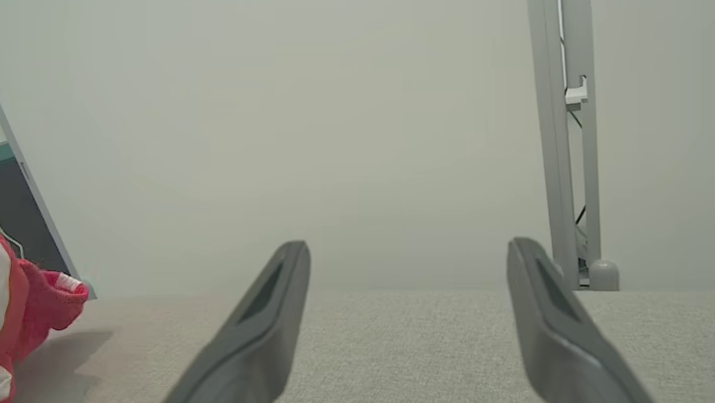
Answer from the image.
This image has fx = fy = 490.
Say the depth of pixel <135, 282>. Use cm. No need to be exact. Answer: Roughly 99 cm from the viewpoint.
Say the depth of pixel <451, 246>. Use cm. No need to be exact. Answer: Roughly 72 cm from the viewpoint.
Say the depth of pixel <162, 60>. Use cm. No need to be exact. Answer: Roughly 77 cm from the viewpoint.
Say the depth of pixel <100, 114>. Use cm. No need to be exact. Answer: Roughly 86 cm from the viewpoint.
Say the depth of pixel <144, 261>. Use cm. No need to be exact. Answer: Roughly 96 cm from the viewpoint.
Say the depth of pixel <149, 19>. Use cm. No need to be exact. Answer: Roughly 76 cm from the viewpoint.
